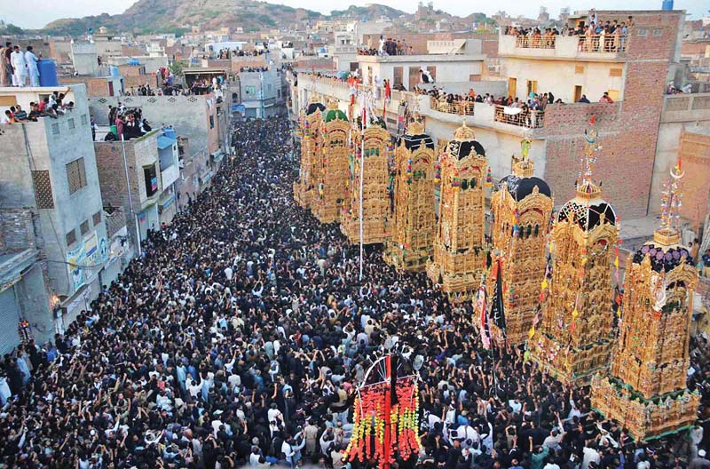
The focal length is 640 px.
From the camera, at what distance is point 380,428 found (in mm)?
10266

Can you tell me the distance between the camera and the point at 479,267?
18484 mm

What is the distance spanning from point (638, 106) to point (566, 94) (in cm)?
277

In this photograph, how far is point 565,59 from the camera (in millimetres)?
21703

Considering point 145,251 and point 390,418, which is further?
point 145,251

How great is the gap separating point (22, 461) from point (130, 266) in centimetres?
1103

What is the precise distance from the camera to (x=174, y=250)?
69.8ft

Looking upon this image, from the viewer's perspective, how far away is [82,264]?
1764 cm

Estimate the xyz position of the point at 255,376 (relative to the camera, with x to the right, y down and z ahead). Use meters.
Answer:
(-2.01, 2.85, 12.93)

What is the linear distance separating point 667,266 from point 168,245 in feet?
54.1

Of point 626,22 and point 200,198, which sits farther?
point 200,198

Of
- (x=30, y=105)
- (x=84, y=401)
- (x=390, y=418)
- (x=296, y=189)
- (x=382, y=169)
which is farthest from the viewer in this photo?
(x=296, y=189)

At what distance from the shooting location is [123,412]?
1184cm

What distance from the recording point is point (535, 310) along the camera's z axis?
15.4 metres

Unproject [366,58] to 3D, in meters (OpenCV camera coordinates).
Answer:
(0.58, -9.20, 33.53)

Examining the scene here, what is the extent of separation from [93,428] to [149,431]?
0.98 metres

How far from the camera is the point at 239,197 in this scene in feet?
93.2

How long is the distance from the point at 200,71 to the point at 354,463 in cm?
5231

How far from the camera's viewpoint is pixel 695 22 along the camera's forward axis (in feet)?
224

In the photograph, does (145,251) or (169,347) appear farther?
(145,251)

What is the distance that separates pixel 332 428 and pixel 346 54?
147 feet

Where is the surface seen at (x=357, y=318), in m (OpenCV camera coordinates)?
(0.05, 2.02, 15.48)

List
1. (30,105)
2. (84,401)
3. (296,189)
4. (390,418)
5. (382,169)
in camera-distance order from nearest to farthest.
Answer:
1. (390,418)
2. (84,401)
3. (30,105)
4. (382,169)
5. (296,189)
